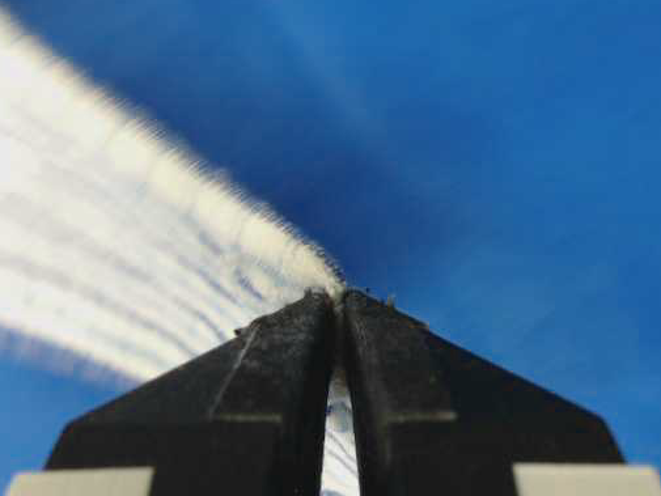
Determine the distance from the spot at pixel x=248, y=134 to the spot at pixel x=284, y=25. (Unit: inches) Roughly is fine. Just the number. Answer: 2
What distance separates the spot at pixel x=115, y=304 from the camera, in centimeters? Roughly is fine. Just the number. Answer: 31
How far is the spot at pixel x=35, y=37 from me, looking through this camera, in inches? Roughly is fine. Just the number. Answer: 13
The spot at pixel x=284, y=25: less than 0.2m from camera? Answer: No
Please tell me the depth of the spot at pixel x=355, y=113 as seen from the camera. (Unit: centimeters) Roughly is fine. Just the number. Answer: 33
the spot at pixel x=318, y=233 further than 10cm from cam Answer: Yes
